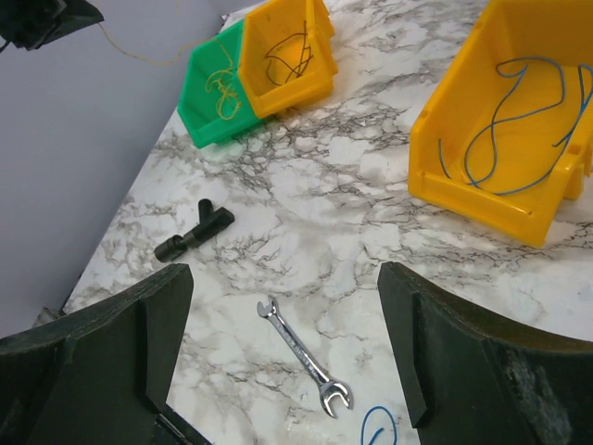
| the yellow bin at (510, 187) along-axis offset from the jaw tips | 6 inches |
| lateral gap from the jaws to the yellow bin at (510, 187) | 8 inches to the right |
| left or right from the fingertips to the wrench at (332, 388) | right |
